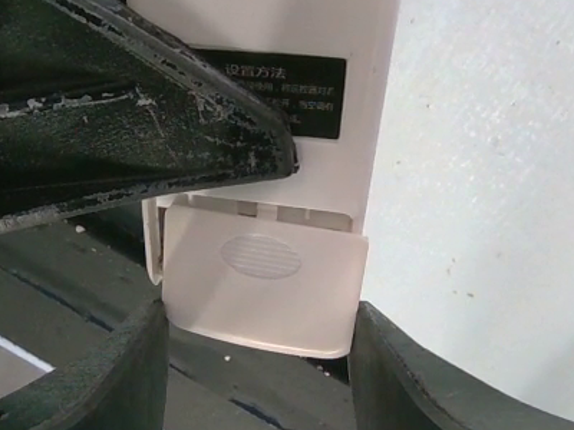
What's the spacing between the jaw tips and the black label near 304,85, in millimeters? 62 mm
